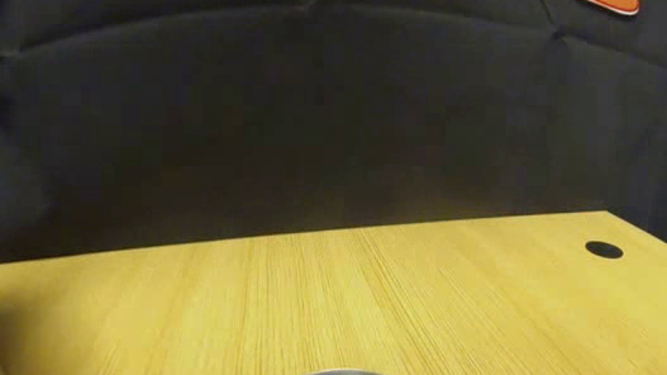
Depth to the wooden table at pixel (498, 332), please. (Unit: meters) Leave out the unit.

0.312

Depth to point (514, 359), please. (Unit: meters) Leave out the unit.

0.275

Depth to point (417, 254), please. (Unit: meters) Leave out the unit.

0.474

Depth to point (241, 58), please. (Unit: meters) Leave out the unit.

0.434

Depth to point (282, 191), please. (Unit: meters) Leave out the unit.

0.516

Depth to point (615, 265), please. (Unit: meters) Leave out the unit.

0.419

